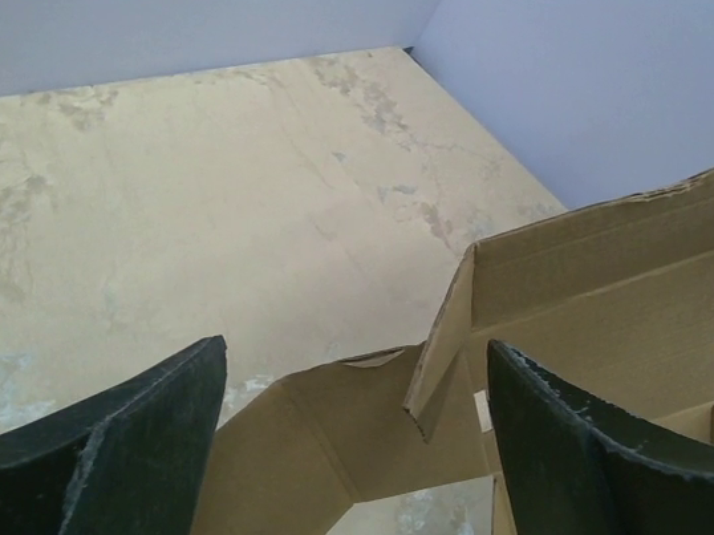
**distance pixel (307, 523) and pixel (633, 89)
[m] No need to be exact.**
About 0.78 metres.

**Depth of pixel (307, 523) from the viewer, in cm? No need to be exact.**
About 21 centimetres.

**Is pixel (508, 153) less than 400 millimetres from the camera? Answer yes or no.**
No.

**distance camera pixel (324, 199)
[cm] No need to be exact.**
About 59 centimetres.

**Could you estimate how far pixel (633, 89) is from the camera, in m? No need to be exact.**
About 0.75 metres.

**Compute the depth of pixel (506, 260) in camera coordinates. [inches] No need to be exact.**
About 6 inches.

